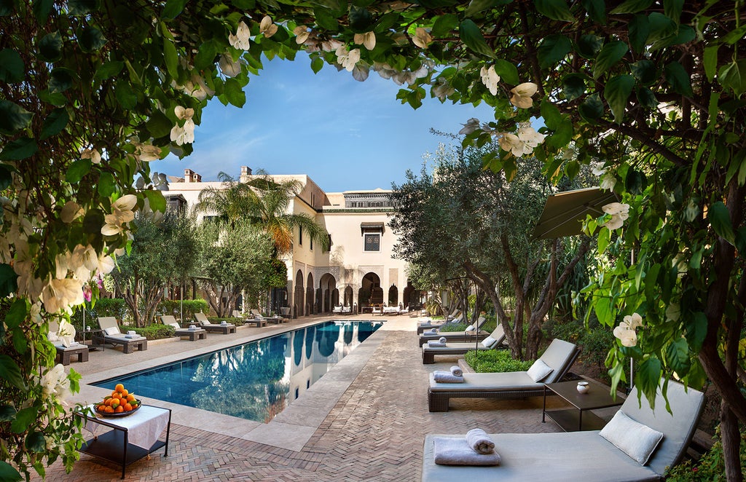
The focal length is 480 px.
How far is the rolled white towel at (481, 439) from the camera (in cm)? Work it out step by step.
Edges: (467, 442), (493, 442)
Real span ≈ 21.7 cm
Span in the image = 493 - 467 = 26 px
Depth = focal length * real span / span in the image = 480 * 21.7 / 26 = 400.6 cm
